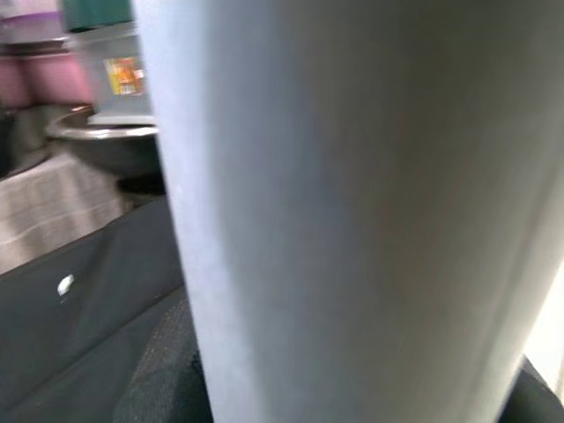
So is the spot at (425, 174) further from the camera than 0.72 in, would you say?
yes
i need the depth for the spot at (322, 358)
In inches, please. No need to be exact. Number only.
2
Would the spot at (202, 264) be more than 0.9 in from the camera in this shot?
yes
